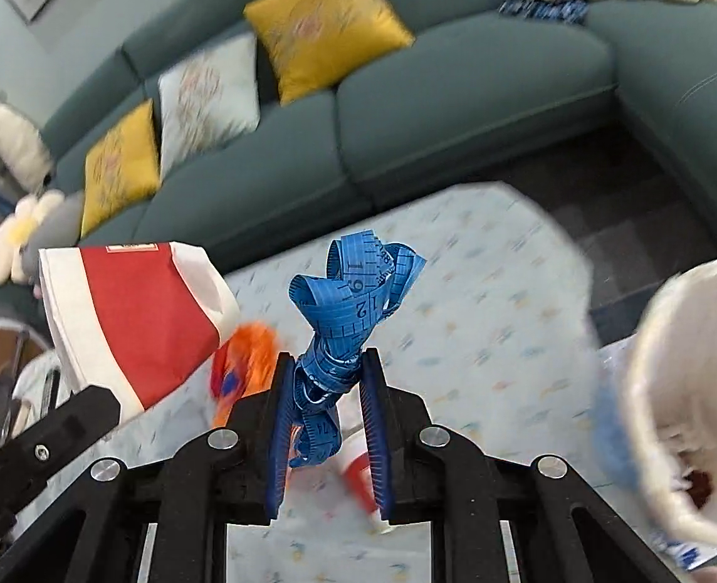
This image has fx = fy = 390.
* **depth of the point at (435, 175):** 83.8 centimetres.
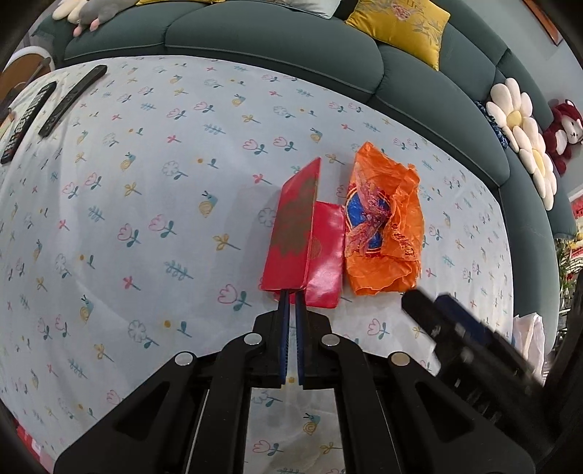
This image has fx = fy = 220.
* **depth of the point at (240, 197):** 17.7 centimetres.
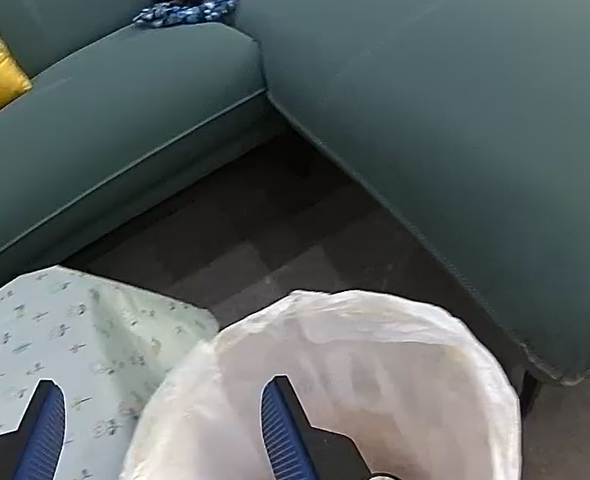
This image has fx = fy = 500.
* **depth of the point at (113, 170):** 86.8 centimetres.
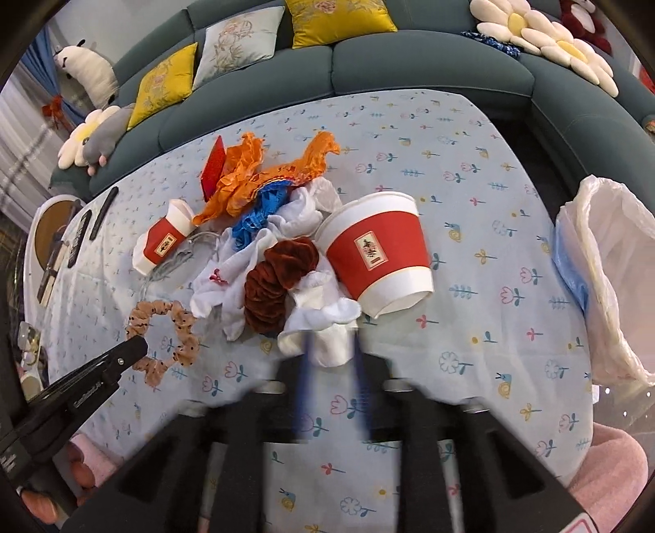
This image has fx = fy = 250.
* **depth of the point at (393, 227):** 17.8 centimetres.
